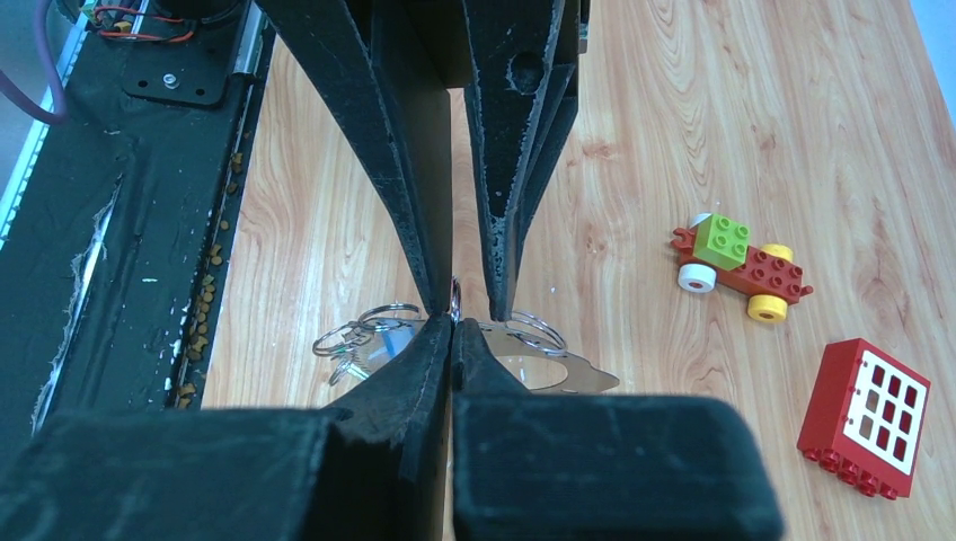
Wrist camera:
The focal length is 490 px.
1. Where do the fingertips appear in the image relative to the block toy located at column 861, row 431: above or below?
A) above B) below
A)
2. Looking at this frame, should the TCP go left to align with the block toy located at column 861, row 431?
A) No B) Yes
A)
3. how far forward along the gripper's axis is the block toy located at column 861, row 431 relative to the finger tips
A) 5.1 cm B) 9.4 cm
A)
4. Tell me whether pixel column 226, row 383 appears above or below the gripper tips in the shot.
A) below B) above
A)
